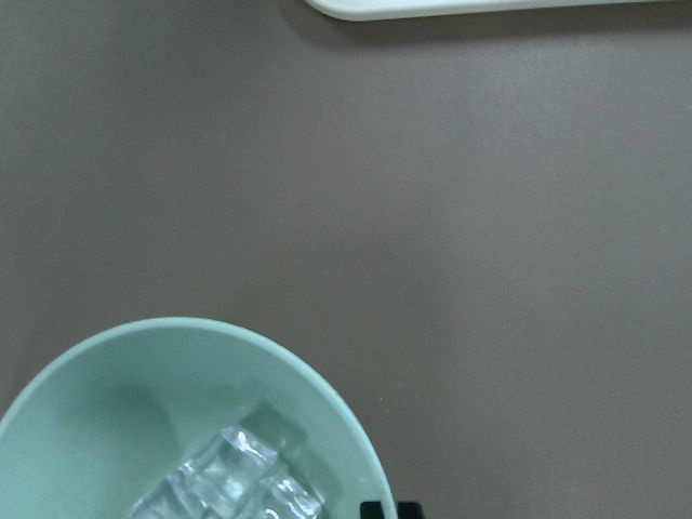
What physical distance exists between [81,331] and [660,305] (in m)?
0.25

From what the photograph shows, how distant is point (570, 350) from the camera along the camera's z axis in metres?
0.21

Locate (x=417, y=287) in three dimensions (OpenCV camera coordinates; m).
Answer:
(0.030, 0.013, 0.215)

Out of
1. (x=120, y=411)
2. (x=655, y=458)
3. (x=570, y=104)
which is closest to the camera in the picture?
(x=120, y=411)

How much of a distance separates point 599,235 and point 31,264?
252mm

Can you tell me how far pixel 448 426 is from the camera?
0.21m

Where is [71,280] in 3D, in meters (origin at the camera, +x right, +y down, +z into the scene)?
(-0.124, 0.010, 0.225)

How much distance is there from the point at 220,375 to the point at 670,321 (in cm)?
18.4

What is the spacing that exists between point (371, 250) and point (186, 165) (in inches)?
3.67

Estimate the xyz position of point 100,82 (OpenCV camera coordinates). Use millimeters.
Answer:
(-117, -83, 237)

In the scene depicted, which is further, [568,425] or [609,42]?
[609,42]

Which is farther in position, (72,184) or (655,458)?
(72,184)

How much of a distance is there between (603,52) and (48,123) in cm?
25.9

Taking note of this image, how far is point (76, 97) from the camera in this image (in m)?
0.24

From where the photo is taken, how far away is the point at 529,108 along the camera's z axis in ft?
0.73

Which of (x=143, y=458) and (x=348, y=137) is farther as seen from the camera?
(x=348, y=137)

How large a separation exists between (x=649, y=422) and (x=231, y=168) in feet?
0.68

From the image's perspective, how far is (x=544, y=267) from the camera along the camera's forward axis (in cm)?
21.3

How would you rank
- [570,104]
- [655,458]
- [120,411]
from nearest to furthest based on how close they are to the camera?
[120,411] → [655,458] → [570,104]

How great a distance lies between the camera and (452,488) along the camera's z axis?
20.4cm

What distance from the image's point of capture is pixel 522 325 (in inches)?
8.29

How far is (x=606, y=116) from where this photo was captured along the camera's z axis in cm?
22.0

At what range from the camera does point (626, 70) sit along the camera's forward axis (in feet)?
0.73
